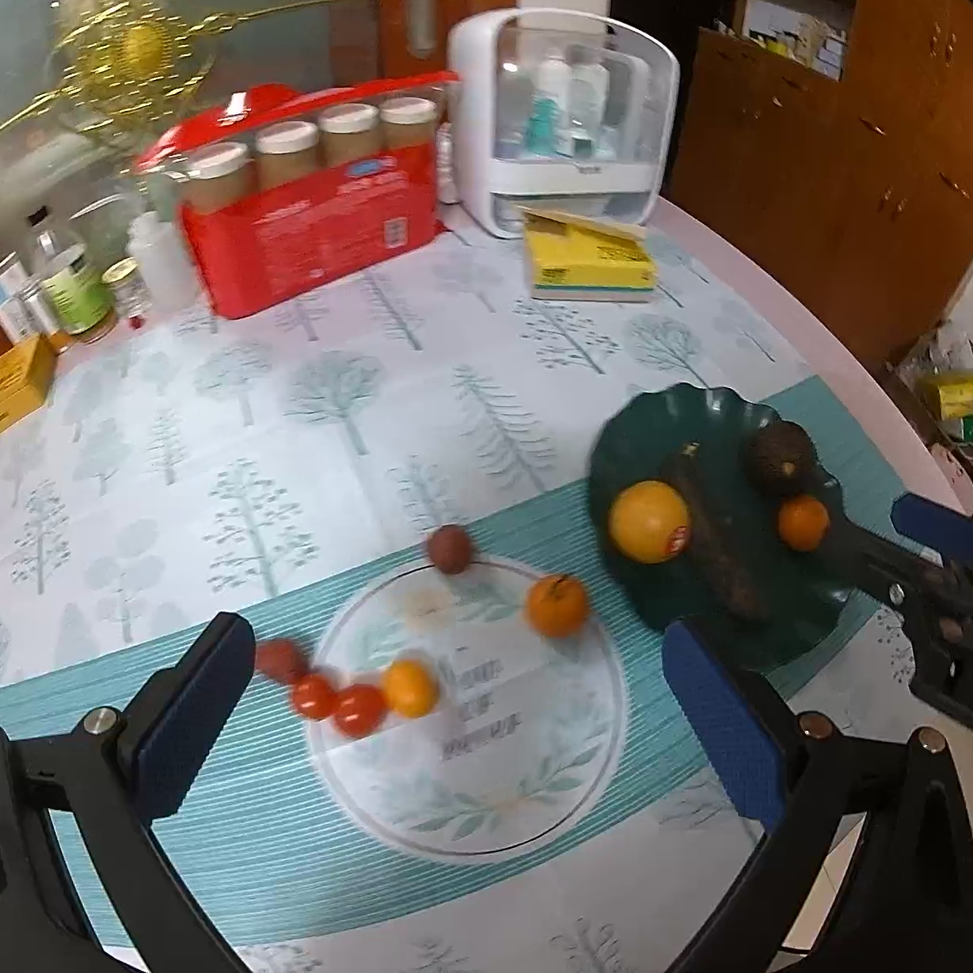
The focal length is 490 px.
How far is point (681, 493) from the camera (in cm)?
30.9
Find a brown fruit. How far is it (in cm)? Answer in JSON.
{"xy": [449, 545], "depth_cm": 30.1}
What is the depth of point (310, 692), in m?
0.254
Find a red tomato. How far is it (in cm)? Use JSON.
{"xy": [361, 706], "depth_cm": 24.8}
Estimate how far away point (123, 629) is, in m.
0.290
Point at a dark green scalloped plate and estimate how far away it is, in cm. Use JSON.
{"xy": [805, 599], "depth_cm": 28.3}
